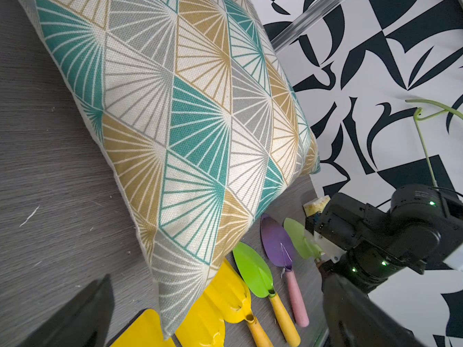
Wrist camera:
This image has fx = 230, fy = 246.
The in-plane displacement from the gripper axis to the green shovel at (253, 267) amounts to 7.4 centimeters right and 26.0 centimeters down.
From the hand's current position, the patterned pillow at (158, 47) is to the left.
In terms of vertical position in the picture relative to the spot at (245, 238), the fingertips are further down.
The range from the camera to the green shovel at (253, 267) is 42.1 centimeters.
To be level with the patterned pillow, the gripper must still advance 20.9 centimeters.
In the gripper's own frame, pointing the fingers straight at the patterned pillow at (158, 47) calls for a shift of 5.7 centimeters left and 8.0 centimeters up.
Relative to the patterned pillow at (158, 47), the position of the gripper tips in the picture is lower.
